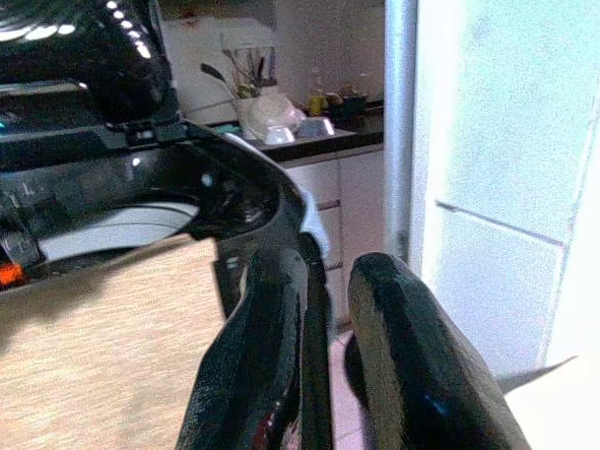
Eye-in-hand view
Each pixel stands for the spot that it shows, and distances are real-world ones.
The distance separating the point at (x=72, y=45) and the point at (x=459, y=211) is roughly 0.617 meters.
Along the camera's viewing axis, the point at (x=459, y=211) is 0.368 meters out.
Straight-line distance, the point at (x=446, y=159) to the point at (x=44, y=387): 0.385 meters.
